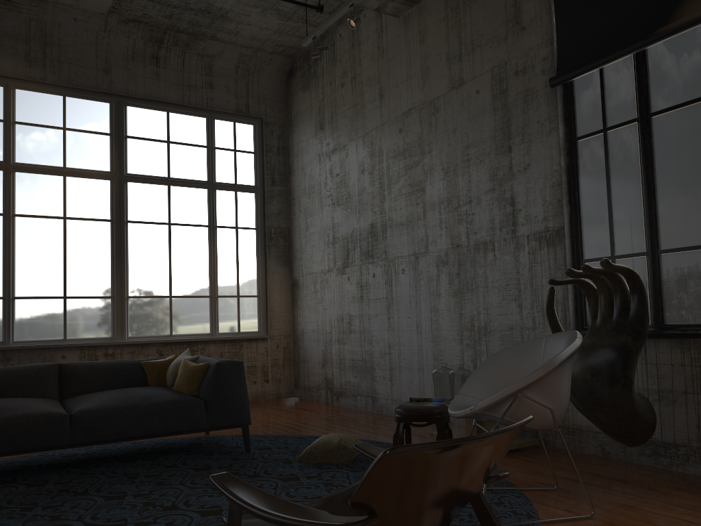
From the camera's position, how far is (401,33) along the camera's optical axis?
708 cm

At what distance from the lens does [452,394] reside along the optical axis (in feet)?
18.0

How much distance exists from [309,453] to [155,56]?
6371 millimetres

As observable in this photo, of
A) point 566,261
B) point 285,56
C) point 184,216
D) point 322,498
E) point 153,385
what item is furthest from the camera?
point 285,56

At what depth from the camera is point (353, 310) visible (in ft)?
26.0

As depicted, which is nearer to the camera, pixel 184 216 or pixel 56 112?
pixel 56 112

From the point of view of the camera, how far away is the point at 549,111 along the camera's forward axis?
5.26m

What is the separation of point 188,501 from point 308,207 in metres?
5.70

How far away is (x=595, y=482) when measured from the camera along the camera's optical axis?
4070 millimetres

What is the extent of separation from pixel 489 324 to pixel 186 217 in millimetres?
4908

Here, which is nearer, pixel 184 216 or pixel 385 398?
pixel 385 398

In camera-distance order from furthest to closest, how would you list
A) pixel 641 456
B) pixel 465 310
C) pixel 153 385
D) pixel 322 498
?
1. pixel 465 310
2. pixel 153 385
3. pixel 641 456
4. pixel 322 498

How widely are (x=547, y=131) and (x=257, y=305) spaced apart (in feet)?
17.5

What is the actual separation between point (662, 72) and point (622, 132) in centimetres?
50

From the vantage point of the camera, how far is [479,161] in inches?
235

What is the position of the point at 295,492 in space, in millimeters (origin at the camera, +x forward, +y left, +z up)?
(4053, 368, -1403)

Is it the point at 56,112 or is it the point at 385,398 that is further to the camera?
the point at 56,112

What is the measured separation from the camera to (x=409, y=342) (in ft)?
22.7

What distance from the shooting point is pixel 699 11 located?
4042mm

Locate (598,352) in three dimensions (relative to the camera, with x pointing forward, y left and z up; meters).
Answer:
(4.14, -1.69, -0.48)

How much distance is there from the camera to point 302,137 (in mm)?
9182

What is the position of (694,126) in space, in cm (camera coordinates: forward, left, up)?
(430, -244, 111)

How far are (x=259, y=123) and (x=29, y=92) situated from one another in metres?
3.17
